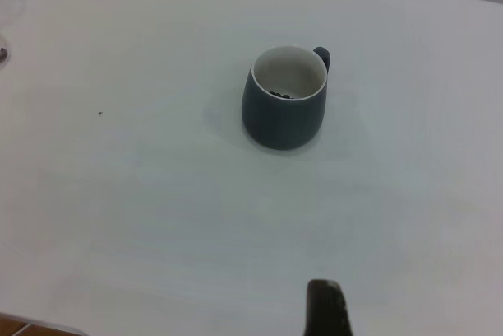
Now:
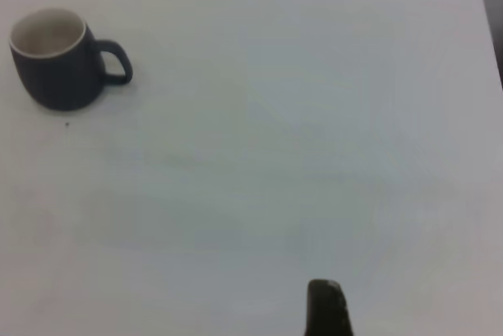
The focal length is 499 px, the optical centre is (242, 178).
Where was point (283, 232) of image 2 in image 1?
[305, 235]
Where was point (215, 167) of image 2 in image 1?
[242, 165]
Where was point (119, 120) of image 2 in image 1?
[150, 111]
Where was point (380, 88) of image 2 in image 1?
[412, 100]
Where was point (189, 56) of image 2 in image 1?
[223, 53]
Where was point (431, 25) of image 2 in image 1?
[467, 42]
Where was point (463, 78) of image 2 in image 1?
[496, 97]
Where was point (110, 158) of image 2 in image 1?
[139, 148]
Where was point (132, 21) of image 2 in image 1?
[169, 15]
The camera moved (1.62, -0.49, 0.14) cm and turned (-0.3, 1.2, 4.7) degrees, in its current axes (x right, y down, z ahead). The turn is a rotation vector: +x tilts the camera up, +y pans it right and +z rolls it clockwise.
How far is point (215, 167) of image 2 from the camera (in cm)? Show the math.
Match in image 1: (242, 165)
Lens distortion: small
Without the rotation = (242, 165) rotated by (0.3, -1.2, -4.7) degrees = (230, 163)
Parallax in x = 230 - 215 = 15 px
Pixels from centre = 230 - 242 = -12 px
Depth = (focal length · move right - pixels from centre · move ahead) / parallax = (499 · 1.62 - (-12) · 0.14) / 15 = (808.38 - (-1.68)) / 15 = 810.06 / 15 = 54.0 cm
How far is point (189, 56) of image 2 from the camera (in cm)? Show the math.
Match in image 1: (223, 53)
Lens distortion: small
Without the rotation = (223, 53) rotated by (0.3, -1.2, -4.7) degrees = (202, 52)
Parallax in x = 202 - 189 = 13 px
Pixels from centre = 202 - 242 = -40 px
Depth = (focal length · move right - pixels from centre · move ahead) / parallax = (499 · 1.62 - (-40) · 0.14) / 13 = (808.38 - (-5.6)) / 13 = 813.98 / 13 = 62.6 cm
